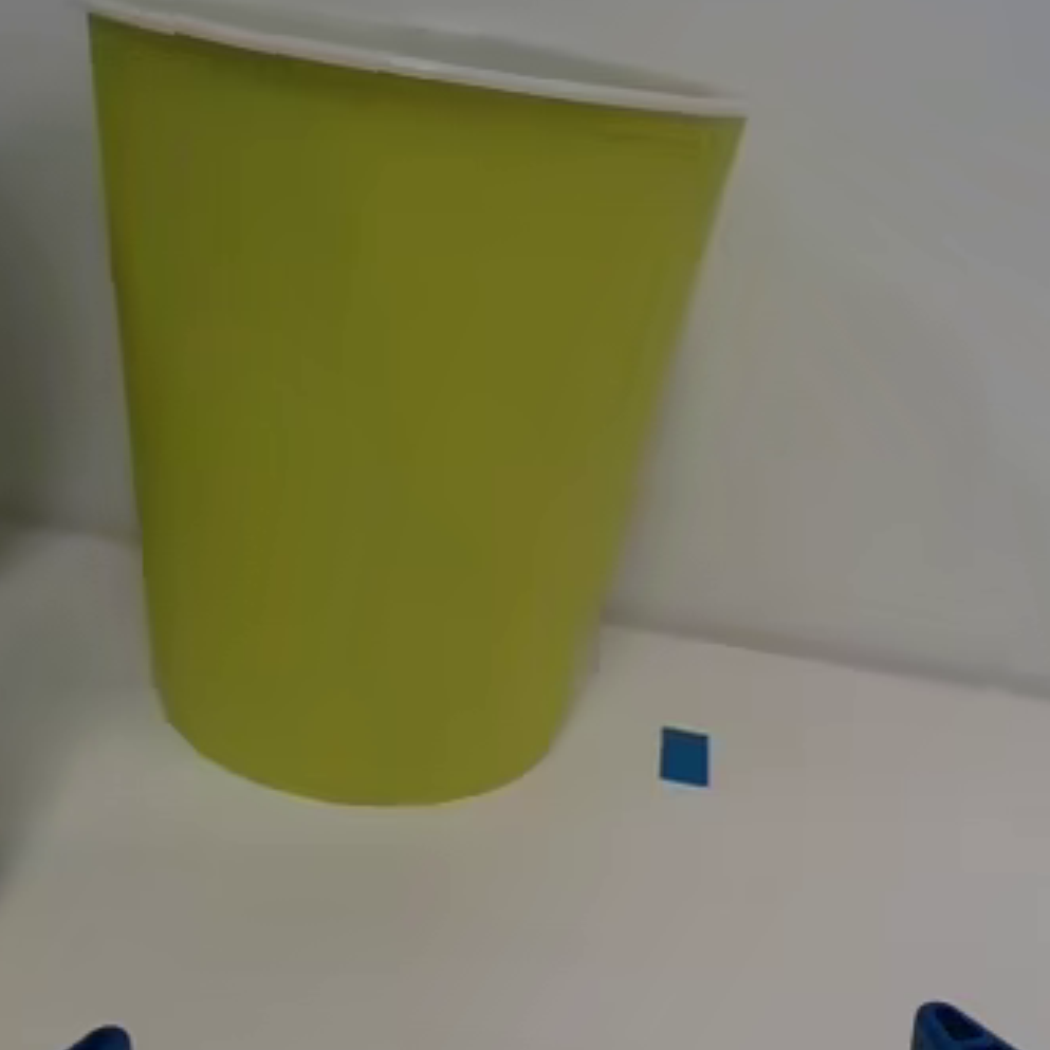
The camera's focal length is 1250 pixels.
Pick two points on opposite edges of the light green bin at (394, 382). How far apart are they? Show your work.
True size ≈ 28.6 cm
Edge pixels: (294, 789), (421, 32)
Size in the image = √((421 − 294)² + (789 − 32)²) = 768 px
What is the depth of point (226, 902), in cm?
37.4
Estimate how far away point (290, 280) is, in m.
0.330
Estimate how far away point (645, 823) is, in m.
0.444
